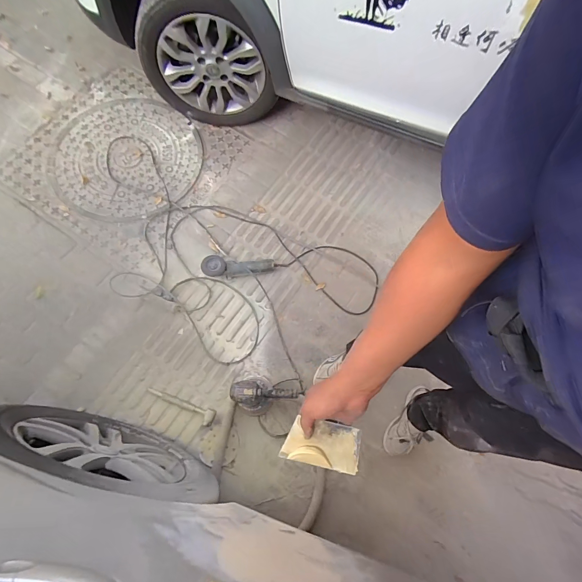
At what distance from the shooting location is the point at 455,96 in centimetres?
105.6

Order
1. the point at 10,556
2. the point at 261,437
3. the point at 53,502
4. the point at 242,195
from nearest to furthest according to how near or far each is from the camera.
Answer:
the point at 10,556, the point at 53,502, the point at 261,437, the point at 242,195

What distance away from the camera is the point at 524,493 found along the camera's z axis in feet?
4.01

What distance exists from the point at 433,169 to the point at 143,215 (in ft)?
4.72

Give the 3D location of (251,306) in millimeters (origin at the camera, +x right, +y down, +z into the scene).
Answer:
(-164, 62, 1393)

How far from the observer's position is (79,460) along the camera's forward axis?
0.74m

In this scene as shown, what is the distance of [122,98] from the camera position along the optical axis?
1812 mm

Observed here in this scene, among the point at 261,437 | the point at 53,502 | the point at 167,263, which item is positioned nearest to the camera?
the point at 53,502

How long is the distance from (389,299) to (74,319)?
53.68 inches

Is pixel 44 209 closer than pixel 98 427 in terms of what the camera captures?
No

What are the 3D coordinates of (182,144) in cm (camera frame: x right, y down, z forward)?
(-54.2, -73.1, 168.1)

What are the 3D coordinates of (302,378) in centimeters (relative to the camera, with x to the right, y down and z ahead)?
(4.6, 34.0, 131.7)

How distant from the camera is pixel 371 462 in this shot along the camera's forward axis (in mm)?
1237

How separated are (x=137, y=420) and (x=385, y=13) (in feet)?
5.06

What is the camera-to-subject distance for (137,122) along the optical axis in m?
1.74

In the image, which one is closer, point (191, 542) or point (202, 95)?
point (191, 542)

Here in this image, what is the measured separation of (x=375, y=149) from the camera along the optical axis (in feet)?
5.50

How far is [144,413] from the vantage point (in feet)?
4.06

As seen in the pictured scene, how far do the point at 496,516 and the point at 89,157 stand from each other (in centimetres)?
228.5

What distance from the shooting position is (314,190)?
1618mm

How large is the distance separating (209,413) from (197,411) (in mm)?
60

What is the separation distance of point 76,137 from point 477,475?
2341 millimetres

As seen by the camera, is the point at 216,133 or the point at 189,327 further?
the point at 216,133
